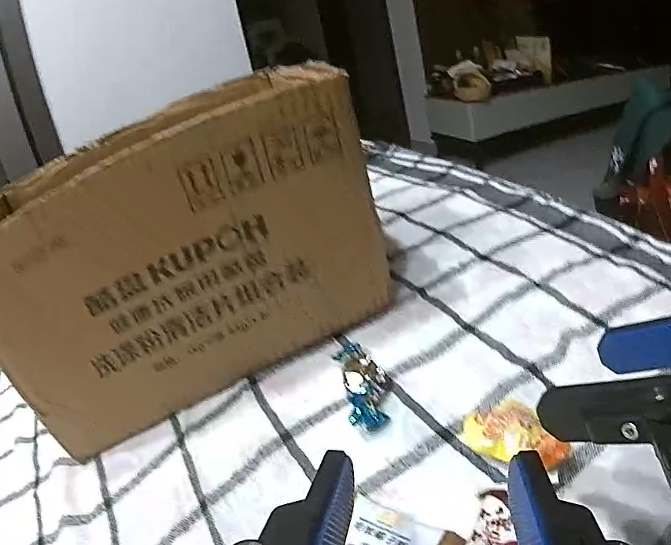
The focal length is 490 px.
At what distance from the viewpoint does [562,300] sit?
26.5cm

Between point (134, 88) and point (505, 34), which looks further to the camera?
point (505, 34)

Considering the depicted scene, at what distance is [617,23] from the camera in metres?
2.505

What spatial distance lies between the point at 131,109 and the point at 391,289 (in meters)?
1.209

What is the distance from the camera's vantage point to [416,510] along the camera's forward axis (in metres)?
0.179

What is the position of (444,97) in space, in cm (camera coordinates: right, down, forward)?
(51.1, -89.5, 229.5)

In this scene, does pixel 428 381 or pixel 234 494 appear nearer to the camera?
pixel 234 494

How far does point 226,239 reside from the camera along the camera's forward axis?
0.790 feet

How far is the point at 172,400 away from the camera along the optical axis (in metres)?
0.267

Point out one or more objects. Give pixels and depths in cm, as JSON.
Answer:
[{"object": "white wrapped bar", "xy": [388, 530], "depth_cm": 16.5}]

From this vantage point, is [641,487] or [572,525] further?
[641,487]

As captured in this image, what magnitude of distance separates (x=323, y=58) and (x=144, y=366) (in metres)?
3.569

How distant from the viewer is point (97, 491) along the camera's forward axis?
0.236 m

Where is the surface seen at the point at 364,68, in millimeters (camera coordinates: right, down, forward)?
(141, -1351, 2993)

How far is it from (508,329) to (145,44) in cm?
131.6

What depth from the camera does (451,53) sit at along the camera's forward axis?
93.56 inches

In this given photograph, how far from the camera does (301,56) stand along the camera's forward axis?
11.341 ft

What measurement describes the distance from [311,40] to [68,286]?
3617 millimetres
